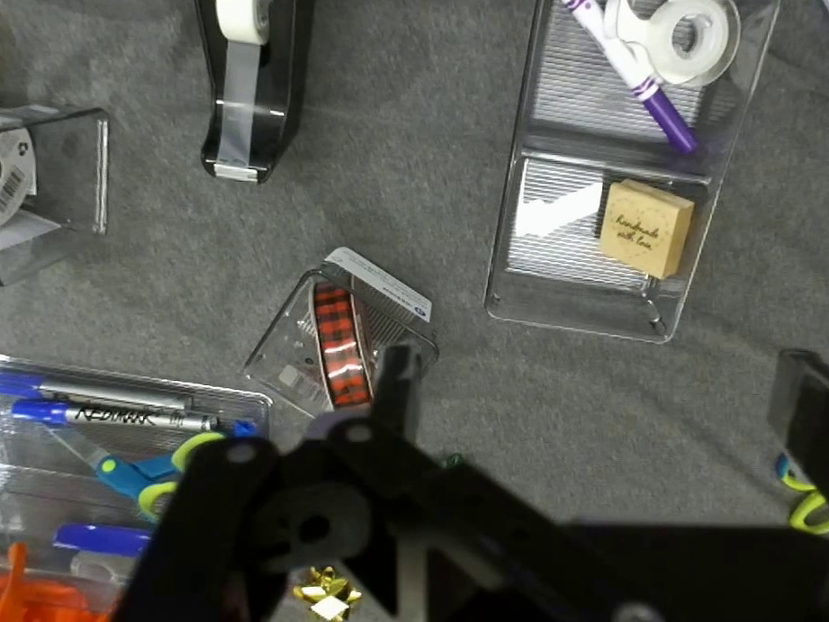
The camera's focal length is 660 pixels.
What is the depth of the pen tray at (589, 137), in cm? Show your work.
Physical size ≈ 14.1 cm
Edges: (516, 124), (729, 161)
Size in pixels = √((729 − 516)² + (161 − 124)²) = 216 px
Distance from the camera = focal length × physical size / size in pixels = 660 × 14.1 / 216 = 43.1 cm
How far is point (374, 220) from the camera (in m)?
0.47
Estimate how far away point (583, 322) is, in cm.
50.2
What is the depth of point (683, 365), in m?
0.51
